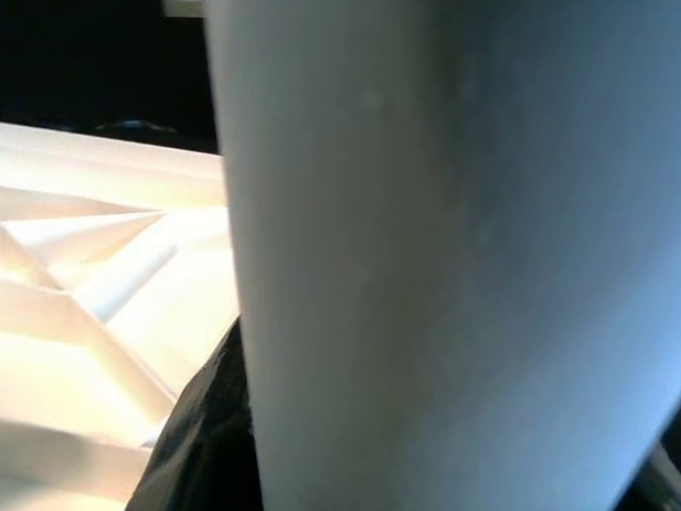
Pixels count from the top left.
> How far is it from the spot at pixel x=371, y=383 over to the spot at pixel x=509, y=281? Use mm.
around 22 mm
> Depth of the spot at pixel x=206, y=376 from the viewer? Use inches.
around 2.6 in
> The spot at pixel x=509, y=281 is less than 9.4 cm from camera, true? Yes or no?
yes
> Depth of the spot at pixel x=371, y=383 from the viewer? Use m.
around 0.059 m
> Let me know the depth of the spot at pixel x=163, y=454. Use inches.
around 2.4 in
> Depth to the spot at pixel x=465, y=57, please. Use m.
around 0.043 m
